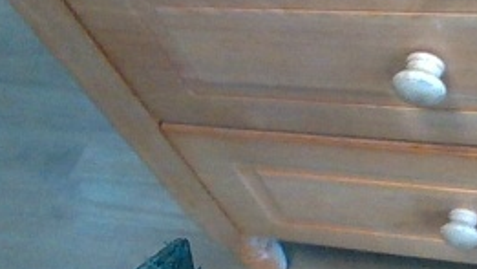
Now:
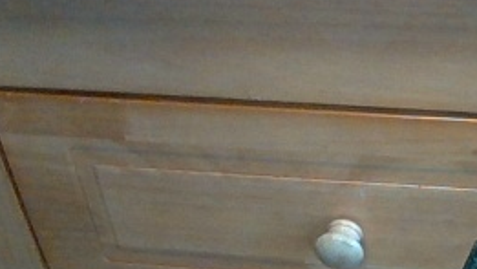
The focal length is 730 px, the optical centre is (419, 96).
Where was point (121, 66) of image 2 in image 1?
out of view
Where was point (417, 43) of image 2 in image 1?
out of view
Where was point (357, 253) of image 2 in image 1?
[437, 90]
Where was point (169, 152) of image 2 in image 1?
out of view
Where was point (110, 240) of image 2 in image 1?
[191, 76]
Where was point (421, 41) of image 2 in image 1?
out of view
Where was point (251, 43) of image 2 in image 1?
out of view
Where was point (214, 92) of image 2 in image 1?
out of view
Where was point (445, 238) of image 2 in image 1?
out of view
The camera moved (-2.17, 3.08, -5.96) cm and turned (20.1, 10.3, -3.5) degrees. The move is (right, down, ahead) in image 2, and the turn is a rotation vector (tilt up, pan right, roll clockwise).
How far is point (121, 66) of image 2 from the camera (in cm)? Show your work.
Match in image 1: out of view, so can't triangulate
Depth ≈ 34.7 cm
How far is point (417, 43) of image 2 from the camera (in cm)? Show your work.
Match in image 1: out of view, so can't triangulate
Depth ≈ 31.9 cm
